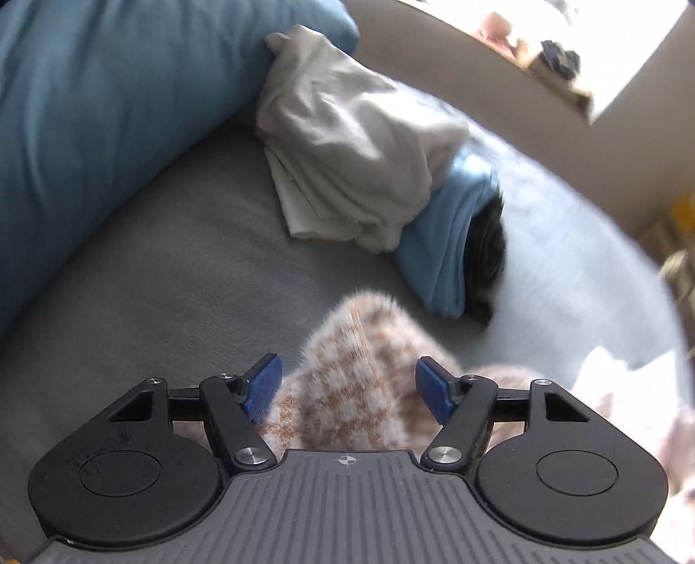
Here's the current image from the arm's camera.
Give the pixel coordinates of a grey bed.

x=173, y=277

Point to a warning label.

not in the image

